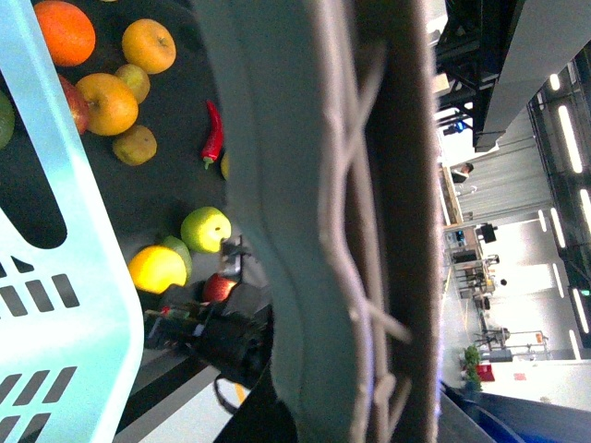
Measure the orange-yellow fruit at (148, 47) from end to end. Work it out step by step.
Physical size ≈ 7.6 cm
Edge pixels: (138, 65), (161, 25)
Apparent size = √((161 − 138)² + (65 − 25)²) = 46 px
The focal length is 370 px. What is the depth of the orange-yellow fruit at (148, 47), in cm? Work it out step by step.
Depth = focal length × physical size / apparent size = 370 × 7.6 / 46 = 61.1 cm
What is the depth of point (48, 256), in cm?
21.1
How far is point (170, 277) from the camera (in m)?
0.527
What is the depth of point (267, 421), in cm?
7.1
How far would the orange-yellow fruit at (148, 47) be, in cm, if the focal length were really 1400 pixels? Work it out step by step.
Depth = focal length × physical size / apparent size = 1400 × 7.6 / 46 = 231.3 cm
